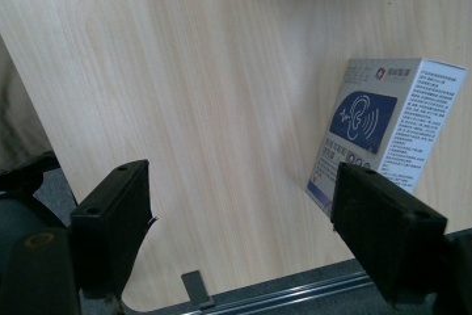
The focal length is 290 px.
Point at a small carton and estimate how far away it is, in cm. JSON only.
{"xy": [397, 93], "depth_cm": 19.1}
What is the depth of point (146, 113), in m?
0.256
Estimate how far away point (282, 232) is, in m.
0.313
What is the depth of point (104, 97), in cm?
24.8
